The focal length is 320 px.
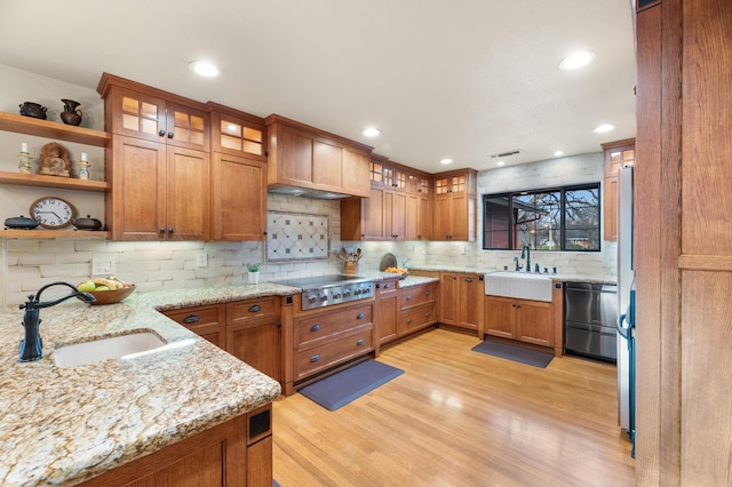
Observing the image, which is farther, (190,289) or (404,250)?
(404,250)

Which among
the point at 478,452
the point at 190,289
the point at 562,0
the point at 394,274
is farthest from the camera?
the point at 394,274

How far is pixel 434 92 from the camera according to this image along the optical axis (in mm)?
2410

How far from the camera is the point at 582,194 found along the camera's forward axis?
4.16 m

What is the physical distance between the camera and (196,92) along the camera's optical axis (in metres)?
2.39

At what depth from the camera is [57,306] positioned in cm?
200

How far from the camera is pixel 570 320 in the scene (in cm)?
363

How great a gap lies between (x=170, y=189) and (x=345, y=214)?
2100 mm

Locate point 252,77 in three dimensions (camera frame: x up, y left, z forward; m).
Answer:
(1.15, 0.79, 2.19)

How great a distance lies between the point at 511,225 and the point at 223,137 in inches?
160

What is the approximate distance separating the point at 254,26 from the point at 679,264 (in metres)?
2.09

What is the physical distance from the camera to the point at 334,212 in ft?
13.5

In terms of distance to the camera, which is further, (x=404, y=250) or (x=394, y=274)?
(x=404, y=250)

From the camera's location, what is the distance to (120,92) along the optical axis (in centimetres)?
220

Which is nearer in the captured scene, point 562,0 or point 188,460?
point 188,460

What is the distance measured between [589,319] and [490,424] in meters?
2.05

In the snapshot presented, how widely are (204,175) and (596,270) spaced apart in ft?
14.9

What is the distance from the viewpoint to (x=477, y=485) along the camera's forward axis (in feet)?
5.69

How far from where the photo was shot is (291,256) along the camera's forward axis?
11.8 feet

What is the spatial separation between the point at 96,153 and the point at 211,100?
0.93 m

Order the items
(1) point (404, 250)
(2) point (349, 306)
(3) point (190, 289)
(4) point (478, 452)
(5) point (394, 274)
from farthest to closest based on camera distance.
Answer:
(1) point (404, 250), (5) point (394, 274), (2) point (349, 306), (3) point (190, 289), (4) point (478, 452)

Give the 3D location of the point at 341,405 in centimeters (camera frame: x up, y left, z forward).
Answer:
(-132, 20, 257)

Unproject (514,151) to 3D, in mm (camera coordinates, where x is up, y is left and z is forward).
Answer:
(1155, -1858, 3955)
